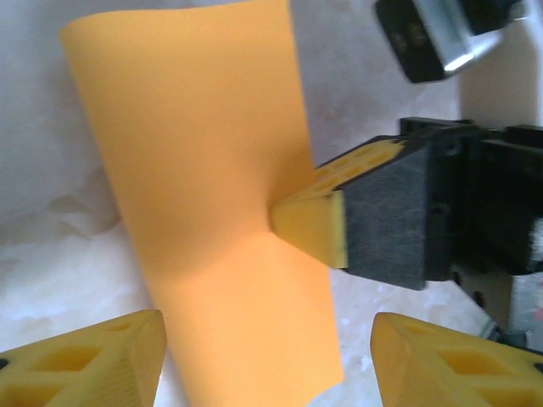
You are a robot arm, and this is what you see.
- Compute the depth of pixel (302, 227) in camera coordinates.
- 14.1 centimetres.
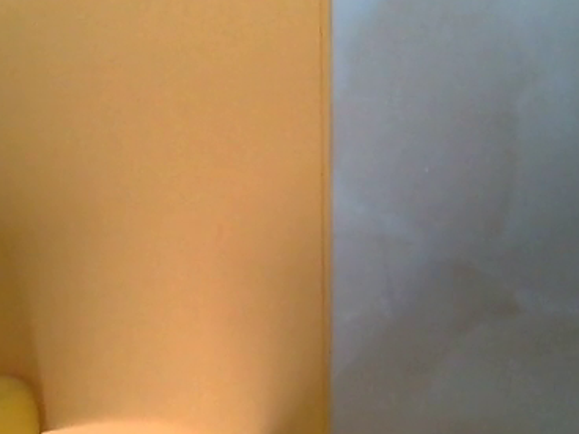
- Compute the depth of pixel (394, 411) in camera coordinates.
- 7.3 centimetres.
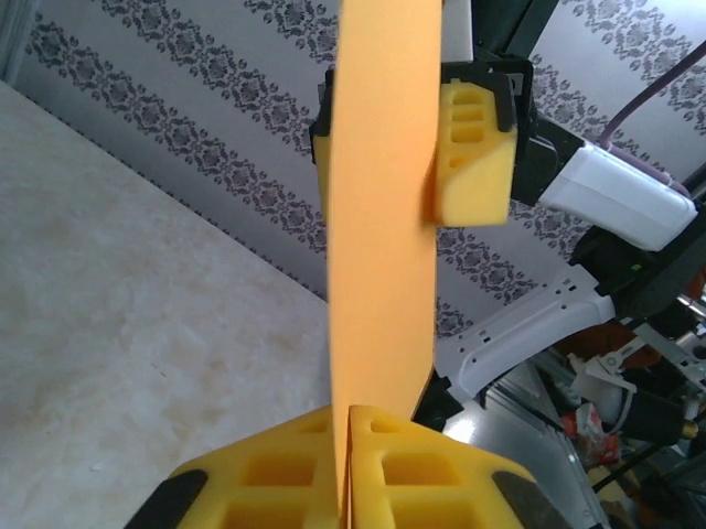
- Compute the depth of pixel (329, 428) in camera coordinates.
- 8.1 centimetres.
